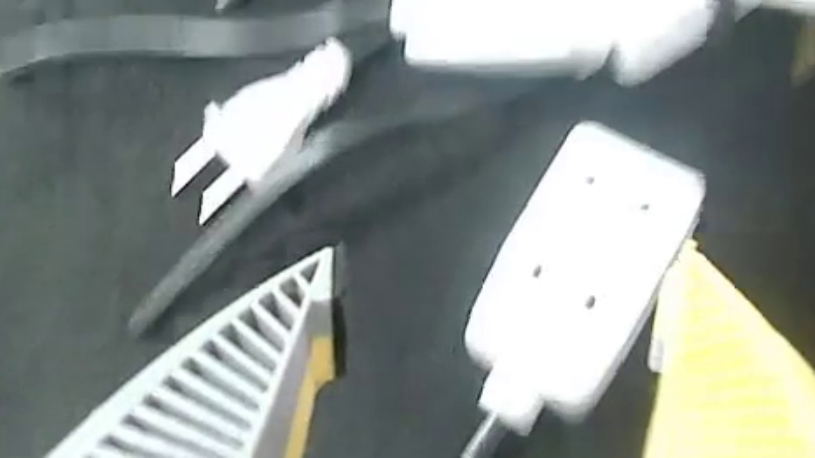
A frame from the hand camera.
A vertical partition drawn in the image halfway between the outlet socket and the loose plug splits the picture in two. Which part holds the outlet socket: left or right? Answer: Right
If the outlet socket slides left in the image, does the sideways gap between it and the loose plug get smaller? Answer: Yes
